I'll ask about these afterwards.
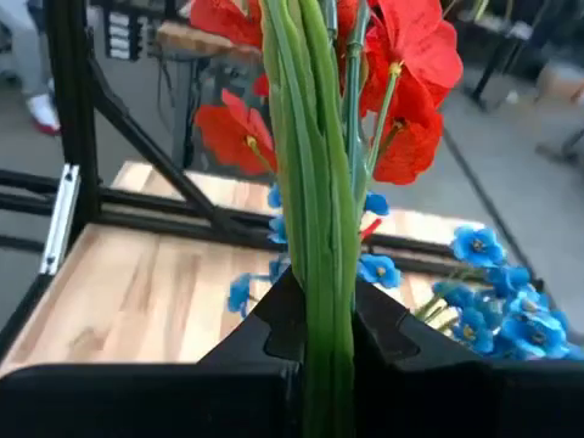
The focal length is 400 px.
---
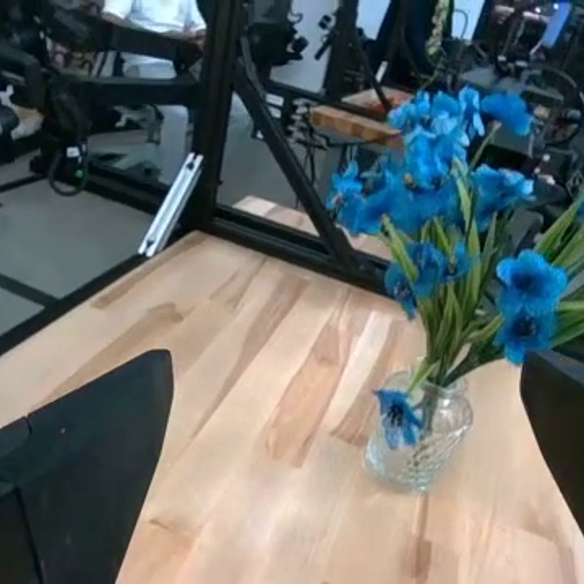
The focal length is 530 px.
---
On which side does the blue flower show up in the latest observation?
right
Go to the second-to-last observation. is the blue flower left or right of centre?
right
